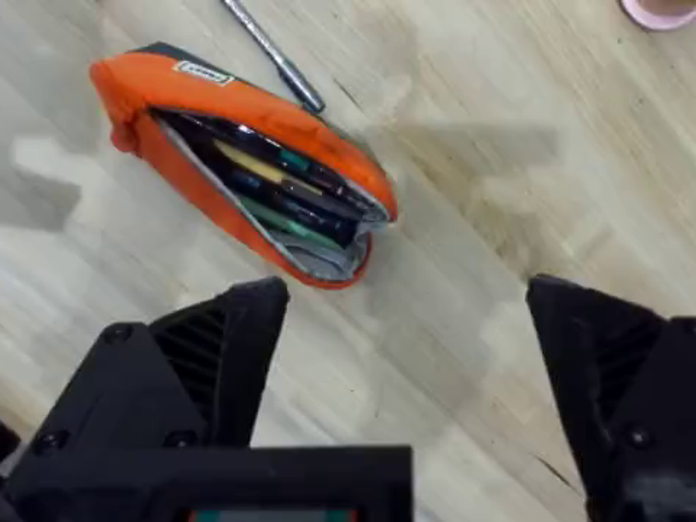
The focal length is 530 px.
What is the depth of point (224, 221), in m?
0.368
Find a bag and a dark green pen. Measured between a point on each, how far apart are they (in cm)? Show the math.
Bag: at (247, 160), depth ~ 39.4 cm
Dark green pen: at (289, 218), depth ~ 41.1 cm
Difference in the image plane ~ 5.0 cm
Depth difference = 41.1 - 39.4 = 1.7 cm
Straight-line distance = sqrt(difference in the image plane**2 + depth difference**2) = sqrt(5.0**2 + 1.7**2) = 5.3 cm
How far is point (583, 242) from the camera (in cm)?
47.0
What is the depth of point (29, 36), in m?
0.396
